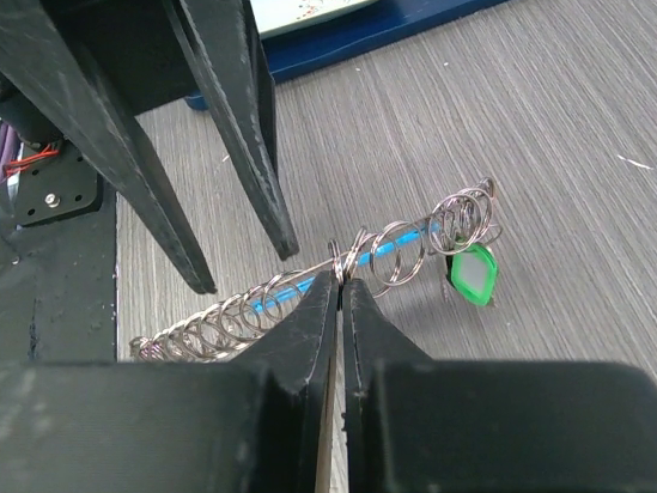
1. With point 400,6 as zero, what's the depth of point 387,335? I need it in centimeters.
-31.0 cm
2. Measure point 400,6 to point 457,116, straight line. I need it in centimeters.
13.2 cm
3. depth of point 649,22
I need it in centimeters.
35.1 cm
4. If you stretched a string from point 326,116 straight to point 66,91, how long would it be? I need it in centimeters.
26.8 cm
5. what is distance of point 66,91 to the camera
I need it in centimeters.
12.0 cm
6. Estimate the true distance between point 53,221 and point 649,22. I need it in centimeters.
49.8 cm
